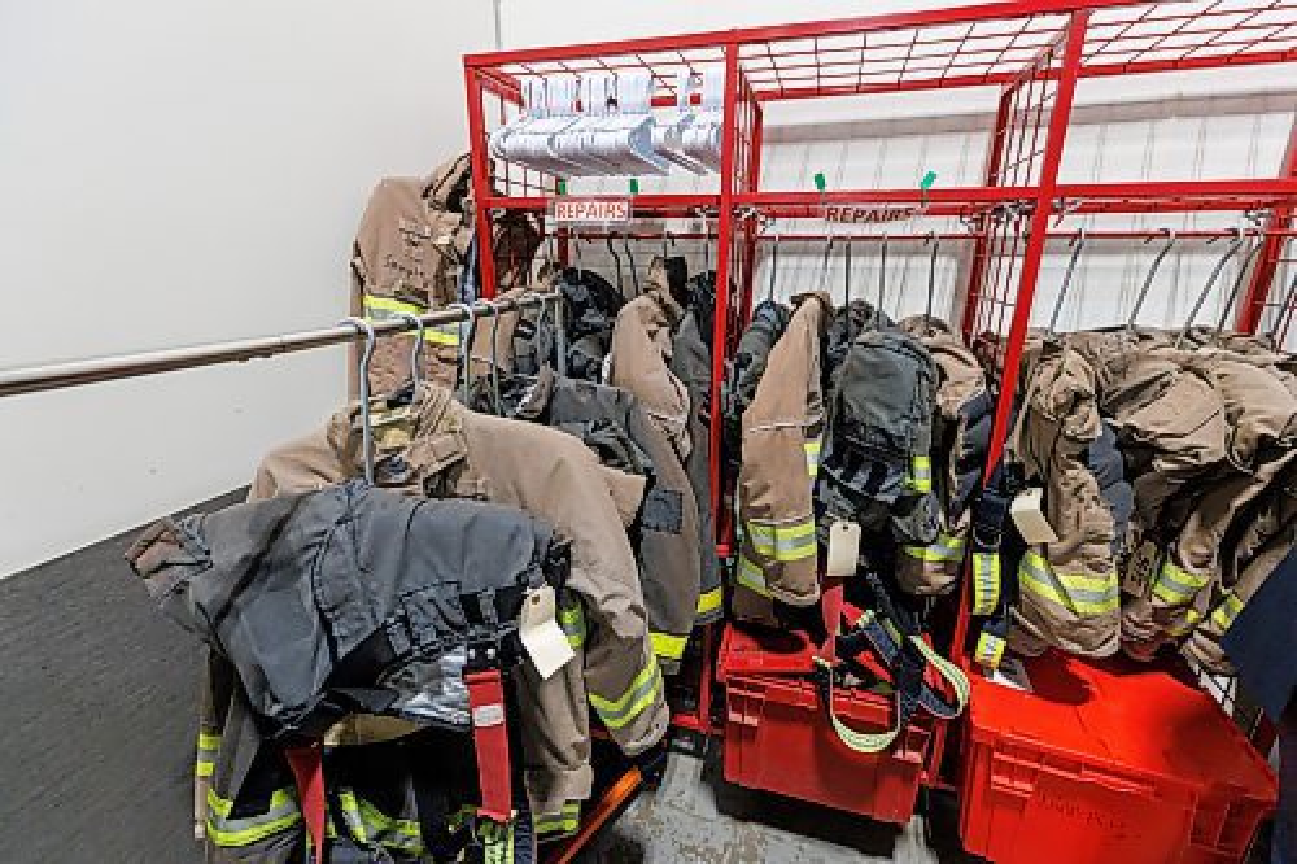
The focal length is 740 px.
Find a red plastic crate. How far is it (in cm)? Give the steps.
Position in the image: (1106, 769)
Opposite edges: (966, 756), (1274, 784)
Size in the image = √((1274 − 966)² + (784 − 756)²) = 309 px
Physical size ≈ 53.3 cm
Depth = focal length × physical size / size in the image = 740 × 53.3 / 309 = 127.6 cm
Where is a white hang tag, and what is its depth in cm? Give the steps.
Position in the image: (543, 631)
Opposite edges: (535, 590), (548, 678)
Size in the image = √((548 − 535)² + (678 − 590)²) = 89 px
Physical size ≈ 10.3 cm
Depth = focal length × physical size / size in the image = 740 × 10.3 / 89 = 85.6 cm
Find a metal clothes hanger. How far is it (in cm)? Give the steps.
Position in the image: (364, 390)
Opposite edges: (359, 317), (369, 481)
Size in the image = √((369 − 359)² + (481 − 317)²) = 164 px
Physical size ≈ 20.1 cm
Depth = focal length × physical size / size in the image = 740 × 20.1 / 164 = 90.7 cm
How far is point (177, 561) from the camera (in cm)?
78.4
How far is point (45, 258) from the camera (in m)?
0.980
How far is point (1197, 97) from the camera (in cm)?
149.7
